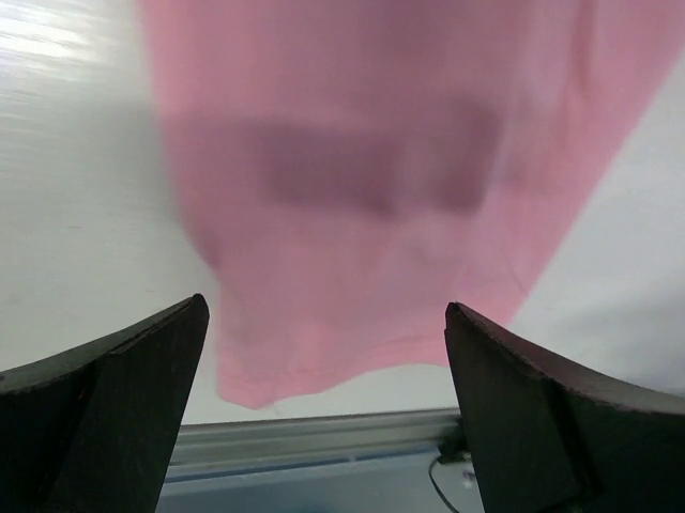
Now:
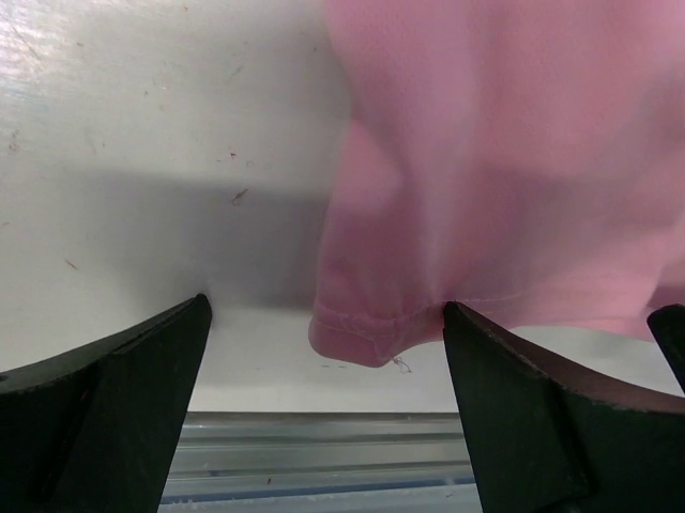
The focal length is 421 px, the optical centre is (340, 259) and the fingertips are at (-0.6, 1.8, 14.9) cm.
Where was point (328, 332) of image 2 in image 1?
[226, 386]
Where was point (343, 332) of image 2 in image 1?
[234, 386]
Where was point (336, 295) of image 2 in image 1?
[229, 364]
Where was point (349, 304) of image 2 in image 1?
[237, 370]
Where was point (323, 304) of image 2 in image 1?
[221, 368]
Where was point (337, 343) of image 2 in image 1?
[233, 392]
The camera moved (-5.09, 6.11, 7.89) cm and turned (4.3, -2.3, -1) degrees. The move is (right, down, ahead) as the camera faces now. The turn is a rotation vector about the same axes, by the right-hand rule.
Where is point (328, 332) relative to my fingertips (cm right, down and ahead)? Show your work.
Match in image 1: (226, 386)
Lens distortion: small
Without the rotation = (226, 386) rotated by (-4.3, 2.3, 1) degrees = (239, 418)
Parallax in x = 239 - 328 = -89 px
Pixels from centre = 239 - 340 = -101 px
Depth = (focal length × move right - pixels from centre × move ahead) / parallax = (421 × (-5.09) - (-101) × 7.89) / (-89) = (-2142.89 - (-796.89)) / (-89) = -1346 / (-89) = 15.1 cm
Right of the camera = (x - centre x) × depth / focal length = (328 - 340) × 15.1 / 421 = -0.4 cm
Down from the camera = (y - centre y) × depth / focal length = (332 - 259) × 15.1 / 421 = 2.6 cm
Offset = (right, down, depth) - fingertips = (-0.4, 2.6, 15.1) - (-0.6, 1.8, 14.9) = (0.2, 0.8, 0.2) cm
Would the fingertips close on that exact spot? yes
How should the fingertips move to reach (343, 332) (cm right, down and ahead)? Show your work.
Match in image 1: (234, 386)
Lens distortion: small
Without the rotation = (234, 386) rotated by (-4.3, 2.3, 1) degrees = (247, 418)
Parallax in x = 247 - 343 = -96 px
Pixels from centre = 247 - 340 = -93 px
Depth = (focal length × move right - pixels from centre × move ahead) / parallax = (421 × (-5.09) - (-93) × 7.89) / (-96) = (-2142.89 - (-733.77)) / (-96) = -1409.12 / (-96) = 14.7 cm
Right of the camera = (x - centre x) × depth / focal length = (343 - 340) × 14.7 / 421 = 0.1 cm
Down from the camera = (y - centre y) × depth / focal length = (332 - 259) × 14.7 / 421 = 2.5 cm
Offset = (right, down, depth) - fingertips = (0.1, 2.5, 14.7) - (-0.6, 1.8, 14.9) = (0.7, 0.7, -0.2) cm
Would the fingertips close on that exact spot? yes
